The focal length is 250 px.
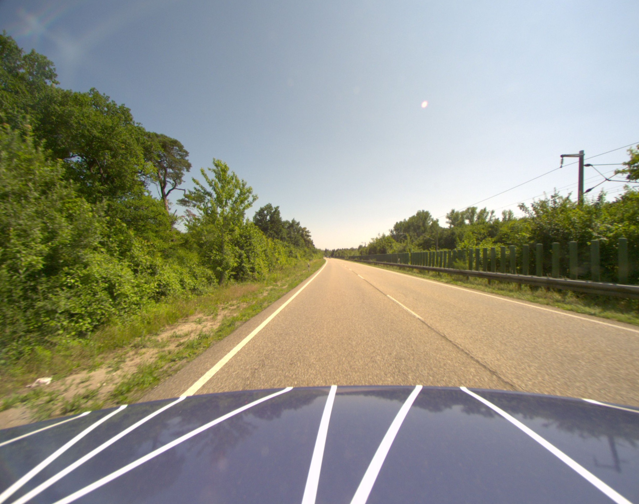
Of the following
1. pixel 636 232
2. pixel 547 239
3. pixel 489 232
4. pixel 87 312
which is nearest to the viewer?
pixel 87 312

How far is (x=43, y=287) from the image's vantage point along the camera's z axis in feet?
16.3

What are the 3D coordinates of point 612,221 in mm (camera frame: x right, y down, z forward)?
(11712, -1204, 9352)

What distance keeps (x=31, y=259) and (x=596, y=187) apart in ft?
98.4

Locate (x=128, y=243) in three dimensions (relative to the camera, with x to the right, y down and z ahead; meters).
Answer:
(-5.16, -0.22, 7.21)

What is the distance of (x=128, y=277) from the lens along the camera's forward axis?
7425 mm

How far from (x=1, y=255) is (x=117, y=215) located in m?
20.3

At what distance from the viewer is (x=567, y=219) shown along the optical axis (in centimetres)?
1233

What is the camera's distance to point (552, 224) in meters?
11.4

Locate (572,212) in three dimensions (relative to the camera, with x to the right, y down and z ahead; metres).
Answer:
(13.05, -2.02, 12.18)

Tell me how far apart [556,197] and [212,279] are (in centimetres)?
1754

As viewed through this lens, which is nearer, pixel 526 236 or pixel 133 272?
pixel 133 272

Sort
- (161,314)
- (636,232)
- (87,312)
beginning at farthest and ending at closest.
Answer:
(636,232)
(161,314)
(87,312)

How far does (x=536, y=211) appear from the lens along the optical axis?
524 inches

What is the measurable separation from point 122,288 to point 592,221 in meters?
16.3

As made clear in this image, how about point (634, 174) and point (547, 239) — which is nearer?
point (634, 174)

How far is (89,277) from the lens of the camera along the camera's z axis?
18.9ft

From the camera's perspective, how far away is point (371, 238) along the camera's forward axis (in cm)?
6610

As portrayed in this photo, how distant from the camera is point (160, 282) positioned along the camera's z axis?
338 inches

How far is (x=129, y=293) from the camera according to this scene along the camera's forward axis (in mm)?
6736

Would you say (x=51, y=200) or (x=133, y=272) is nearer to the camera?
(x=51, y=200)

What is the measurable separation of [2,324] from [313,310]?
616 cm

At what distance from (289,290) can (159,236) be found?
2092 centimetres
